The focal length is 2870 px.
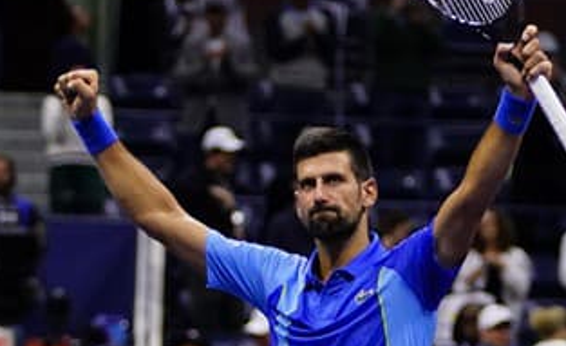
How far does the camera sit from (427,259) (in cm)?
747

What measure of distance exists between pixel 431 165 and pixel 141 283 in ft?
9.49

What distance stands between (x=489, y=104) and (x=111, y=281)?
153 inches

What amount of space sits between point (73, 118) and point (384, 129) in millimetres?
12391

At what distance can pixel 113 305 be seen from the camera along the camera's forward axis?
18.3 metres

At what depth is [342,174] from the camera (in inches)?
292

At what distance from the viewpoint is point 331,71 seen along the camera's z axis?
68.7 feet

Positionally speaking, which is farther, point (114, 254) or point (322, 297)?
point (114, 254)

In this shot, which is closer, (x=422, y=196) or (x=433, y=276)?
(x=433, y=276)

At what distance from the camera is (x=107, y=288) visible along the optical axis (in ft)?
60.0

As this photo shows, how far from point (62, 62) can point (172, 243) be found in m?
12.4

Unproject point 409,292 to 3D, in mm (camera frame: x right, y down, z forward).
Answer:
(331, 312, 7501)

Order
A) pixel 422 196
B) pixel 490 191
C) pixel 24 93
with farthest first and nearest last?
pixel 24 93 > pixel 422 196 > pixel 490 191

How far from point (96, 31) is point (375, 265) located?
14.5 m

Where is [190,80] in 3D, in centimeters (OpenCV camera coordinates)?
(-64, -64, 1991)

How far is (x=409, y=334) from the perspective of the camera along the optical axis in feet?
24.6

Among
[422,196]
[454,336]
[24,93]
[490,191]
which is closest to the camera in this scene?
[490,191]

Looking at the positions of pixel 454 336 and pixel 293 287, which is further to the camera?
pixel 454 336

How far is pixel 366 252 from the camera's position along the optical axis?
24.9 ft

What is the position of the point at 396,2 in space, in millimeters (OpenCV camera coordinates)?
(813, -1213, 20524)

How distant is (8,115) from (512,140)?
15.3m

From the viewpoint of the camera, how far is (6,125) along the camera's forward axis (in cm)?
2223

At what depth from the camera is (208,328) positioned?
17754 mm
